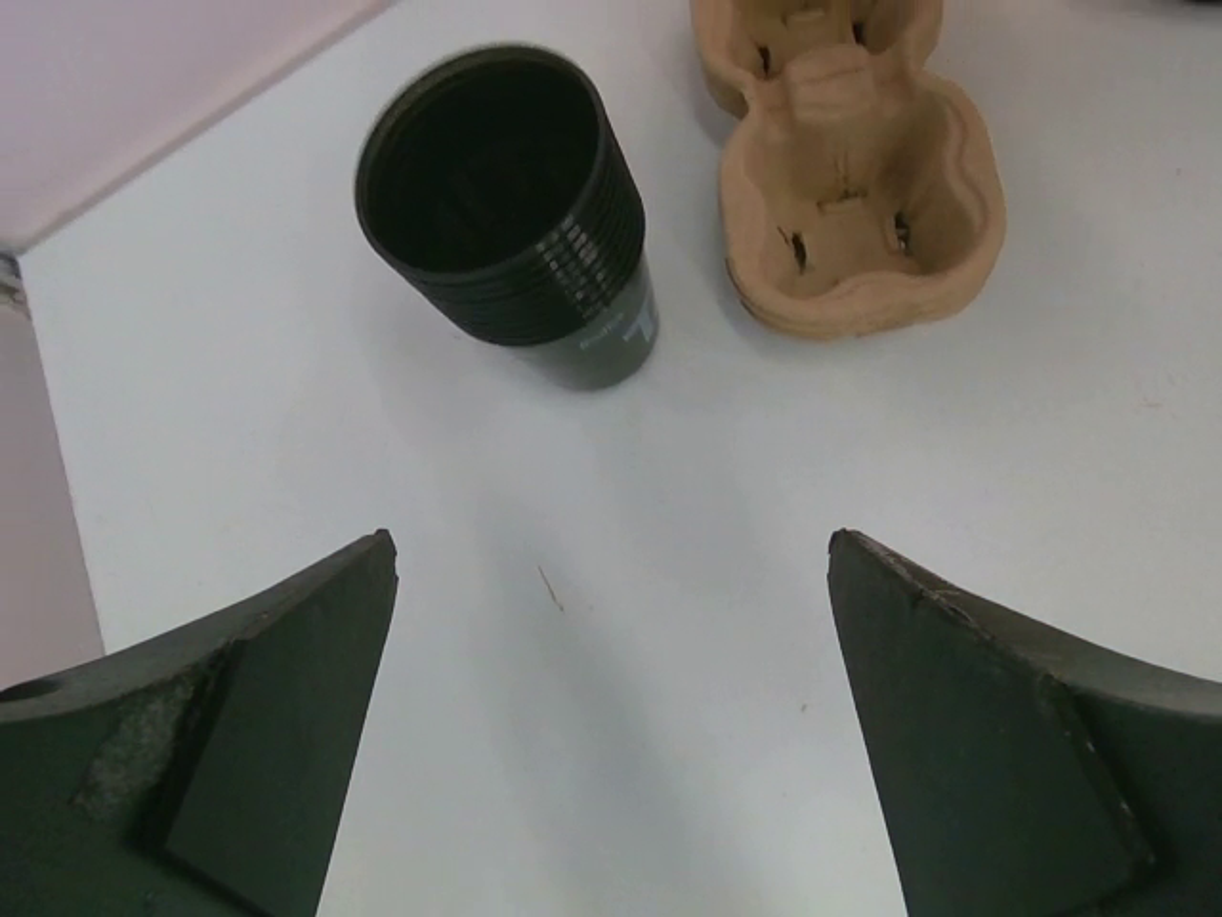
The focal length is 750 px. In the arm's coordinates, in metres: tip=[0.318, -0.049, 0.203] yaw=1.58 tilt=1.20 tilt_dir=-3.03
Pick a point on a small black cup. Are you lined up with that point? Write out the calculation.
Small black cup: pixel (499, 199)
Spot straight below the gripper: (732, 631)
Offset right in the picture ≈ -0.072 m
Offset up in the picture ≈ 0.165 m
Picture right, in the arm's axes = (cos(yaw), sin(yaw)) = (cos(1.58), sin(1.58)) = (-0.009, 1.000)
Picture up, in the arm's axes = (-sin(yaw), cos(yaw)) = (-1.000, -0.009)
Move = offset right × picture right + offset up × picture up = -0.072 × (-0.009, 1.000) + 0.165 × (-1.000, -0.009) = (-0.164, -0.073) m
Target = tip + move = (0.318, -0.049) + (-0.164, -0.073) = (0.154, -0.122) m
Distance to move = √((-0.164)² + (-0.073)²) = 0.180 m
Lined up (within 0.02 m)? 0.180 ≥ 0.02, so no
